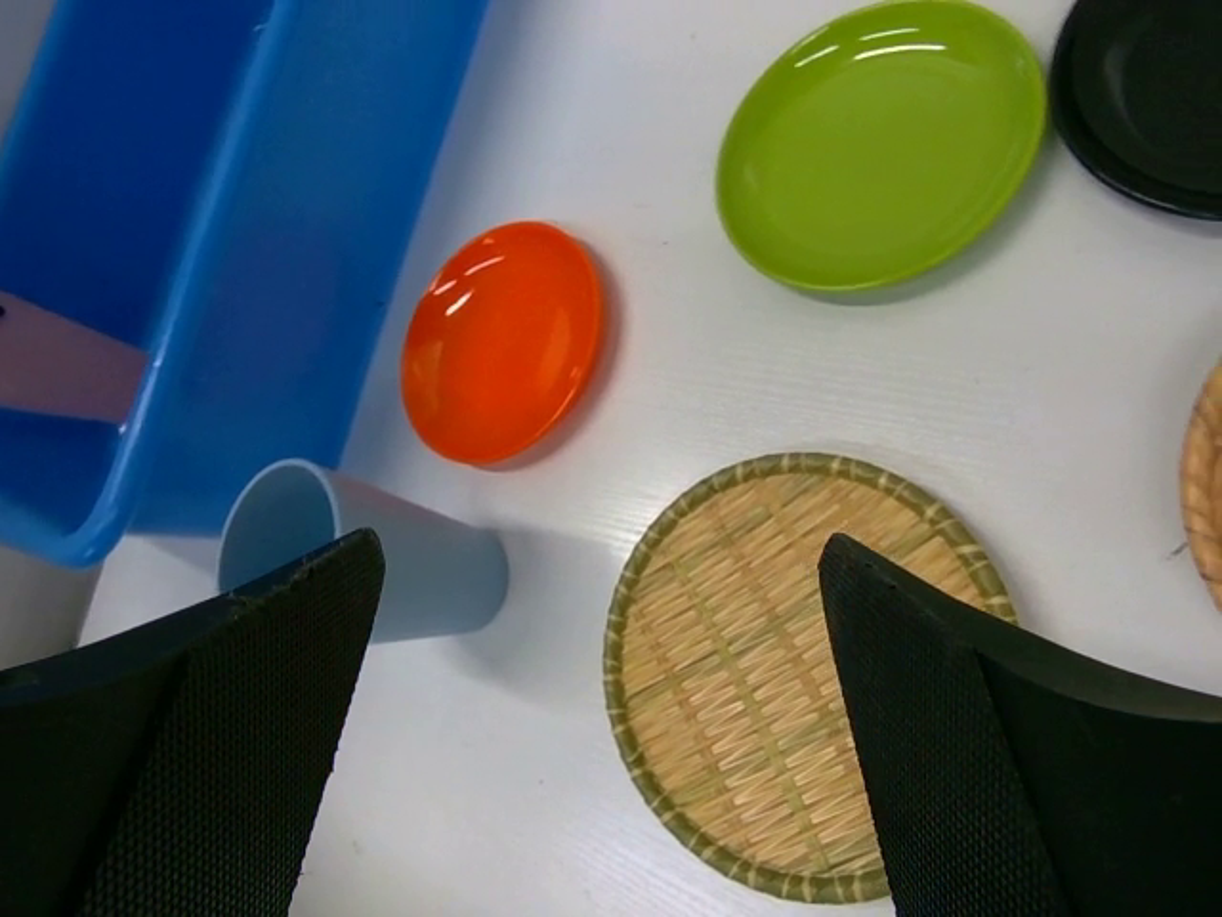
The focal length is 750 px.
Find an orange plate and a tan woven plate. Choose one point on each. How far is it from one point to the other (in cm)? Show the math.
Orange plate: at (506, 325), depth: about 45.6 cm
Tan woven plate: at (718, 669), depth: about 33.4 cm
Difference across the image: about 20.8 cm
Depth difference = 45.6 - 33.4 = 12.2 cm
Total distance = sqrt(difference across the image^2 + depth difference^2) = sqrt(20.8^2 + 12.2^2) = 24.1 cm
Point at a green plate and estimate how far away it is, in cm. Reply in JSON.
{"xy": [884, 142], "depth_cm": 35.5}
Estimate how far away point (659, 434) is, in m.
0.39
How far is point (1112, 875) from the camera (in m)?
0.06
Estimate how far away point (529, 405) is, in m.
0.43
